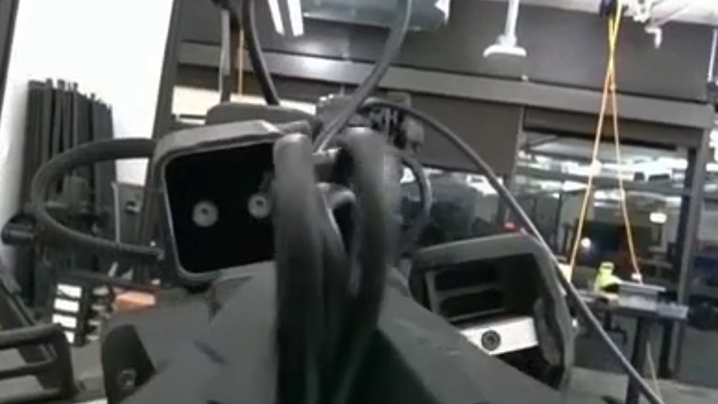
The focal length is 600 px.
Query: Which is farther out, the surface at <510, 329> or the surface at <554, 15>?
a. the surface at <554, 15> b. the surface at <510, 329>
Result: a
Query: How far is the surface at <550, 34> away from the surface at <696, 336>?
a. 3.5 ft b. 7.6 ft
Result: b
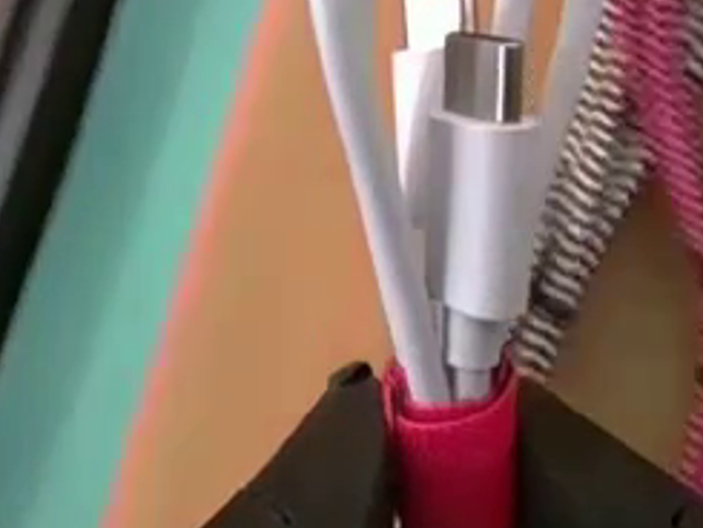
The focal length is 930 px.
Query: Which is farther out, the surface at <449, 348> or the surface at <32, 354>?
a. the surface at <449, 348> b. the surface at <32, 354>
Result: b
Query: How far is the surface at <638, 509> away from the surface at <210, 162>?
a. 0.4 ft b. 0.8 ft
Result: a
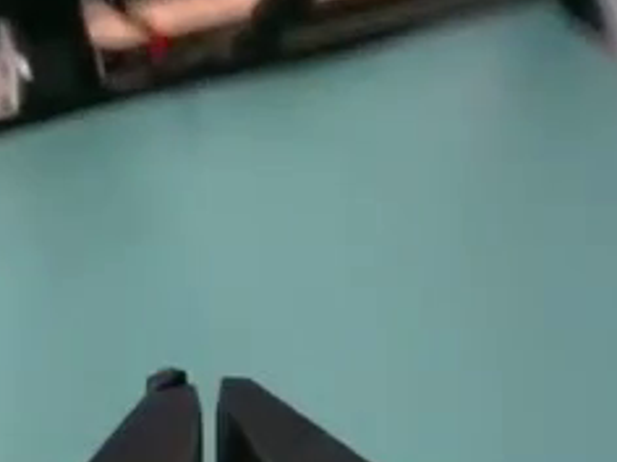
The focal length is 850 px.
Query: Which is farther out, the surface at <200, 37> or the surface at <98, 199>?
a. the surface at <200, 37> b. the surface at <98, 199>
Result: a
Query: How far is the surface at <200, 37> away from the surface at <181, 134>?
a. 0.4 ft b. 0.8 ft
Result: a
